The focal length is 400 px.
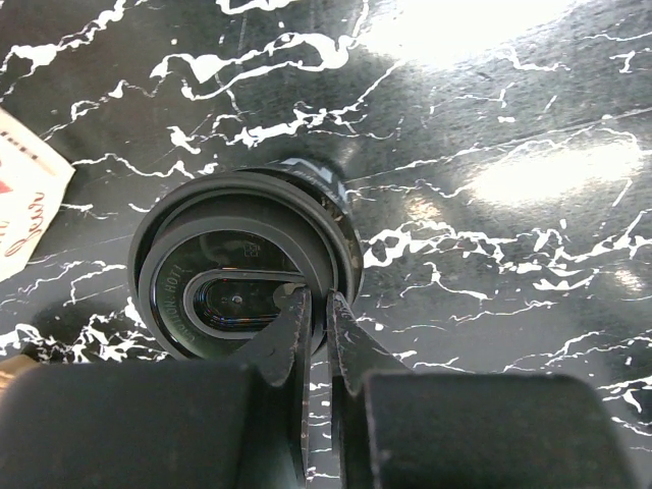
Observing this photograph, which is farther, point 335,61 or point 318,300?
point 335,61

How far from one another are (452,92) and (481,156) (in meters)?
0.042

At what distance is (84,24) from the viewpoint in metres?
0.237

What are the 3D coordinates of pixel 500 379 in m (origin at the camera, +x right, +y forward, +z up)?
(0.015, 0.033, -0.011)

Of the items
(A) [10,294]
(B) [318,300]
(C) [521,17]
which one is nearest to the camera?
(B) [318,300]

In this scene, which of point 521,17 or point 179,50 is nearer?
point 521,17

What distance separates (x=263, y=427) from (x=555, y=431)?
33mm

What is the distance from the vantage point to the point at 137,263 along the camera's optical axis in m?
0.164

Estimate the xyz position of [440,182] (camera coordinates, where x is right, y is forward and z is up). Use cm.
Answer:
(7.1, 25.0, 4.1)

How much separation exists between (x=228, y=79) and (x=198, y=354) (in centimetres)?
16.3

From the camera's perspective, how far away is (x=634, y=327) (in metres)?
0.274

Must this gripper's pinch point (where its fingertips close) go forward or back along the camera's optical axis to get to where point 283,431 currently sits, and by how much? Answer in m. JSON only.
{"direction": "back", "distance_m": 0.082}

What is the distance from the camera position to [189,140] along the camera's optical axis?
0.846 ft

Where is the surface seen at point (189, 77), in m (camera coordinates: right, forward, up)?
(-0.084, 0.242, 0.105)

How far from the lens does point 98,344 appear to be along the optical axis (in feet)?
1.116

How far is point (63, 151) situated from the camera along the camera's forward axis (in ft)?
0.891

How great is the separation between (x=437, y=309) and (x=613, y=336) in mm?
126

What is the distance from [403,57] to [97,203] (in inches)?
9.10

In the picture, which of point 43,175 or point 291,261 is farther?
point 43,175

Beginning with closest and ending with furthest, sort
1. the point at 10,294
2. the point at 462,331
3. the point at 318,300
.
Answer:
1. the point at 318,300
2. the point at 462,331
3. the point at 10,294

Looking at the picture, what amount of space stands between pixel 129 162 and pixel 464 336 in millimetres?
268

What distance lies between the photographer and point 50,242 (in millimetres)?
303

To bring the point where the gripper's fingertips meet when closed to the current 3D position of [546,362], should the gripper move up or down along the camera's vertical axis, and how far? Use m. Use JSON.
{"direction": "down", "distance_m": 0.066}

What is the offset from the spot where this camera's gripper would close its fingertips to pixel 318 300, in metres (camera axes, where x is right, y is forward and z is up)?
(-0.001, -0.002, 0.000)

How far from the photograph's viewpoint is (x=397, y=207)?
0.260 m

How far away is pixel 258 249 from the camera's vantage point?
0.516 ft

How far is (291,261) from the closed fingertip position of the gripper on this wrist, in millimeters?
20
